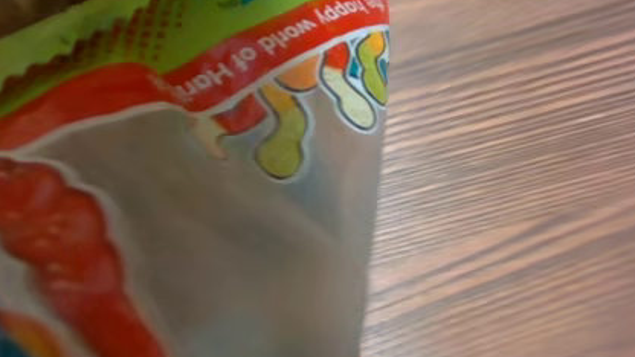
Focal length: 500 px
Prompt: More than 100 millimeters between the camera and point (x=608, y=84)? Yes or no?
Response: Yes

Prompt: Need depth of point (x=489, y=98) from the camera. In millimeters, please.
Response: 188 millimeters

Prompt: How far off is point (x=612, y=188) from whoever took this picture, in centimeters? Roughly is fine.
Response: 23 centimeters

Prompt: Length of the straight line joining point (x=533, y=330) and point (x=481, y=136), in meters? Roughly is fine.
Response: 0.13 meters

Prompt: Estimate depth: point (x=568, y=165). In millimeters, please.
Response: 215 millimeters

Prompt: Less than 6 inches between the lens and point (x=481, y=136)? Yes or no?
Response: No

